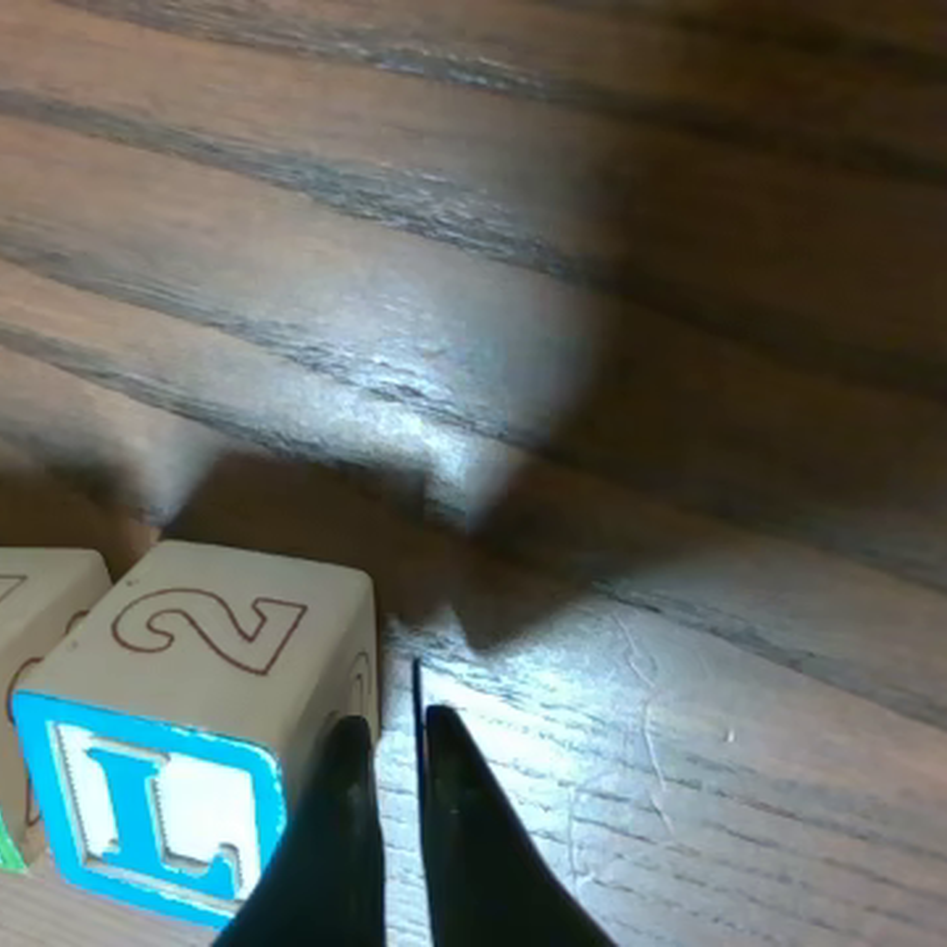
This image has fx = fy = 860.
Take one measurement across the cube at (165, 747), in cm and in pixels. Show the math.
Actual size ≈ 4.7 cm
Edge pixels: (66, 878), (306, 564)
Apparent size = √((306 − 66)² + (878 − 564)²) = 395 px
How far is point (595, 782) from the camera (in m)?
0.107
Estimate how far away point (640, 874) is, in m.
0.111
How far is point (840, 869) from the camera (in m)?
0.101
